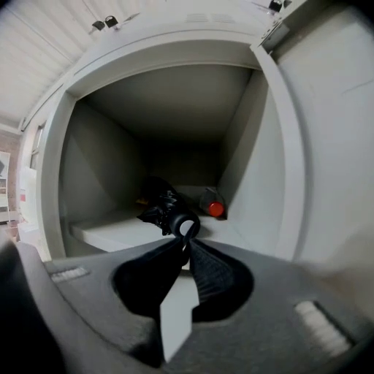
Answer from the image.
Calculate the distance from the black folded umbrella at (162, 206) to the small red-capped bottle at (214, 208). ~0.114 m
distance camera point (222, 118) ~0.211 m
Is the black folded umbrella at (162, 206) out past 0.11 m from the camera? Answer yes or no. Yes
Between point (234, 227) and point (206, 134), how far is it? ~0.252 m
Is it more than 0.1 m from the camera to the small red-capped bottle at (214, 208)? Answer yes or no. Yes
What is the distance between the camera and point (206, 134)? ~0.296 m
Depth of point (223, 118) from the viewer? ~0.211 m
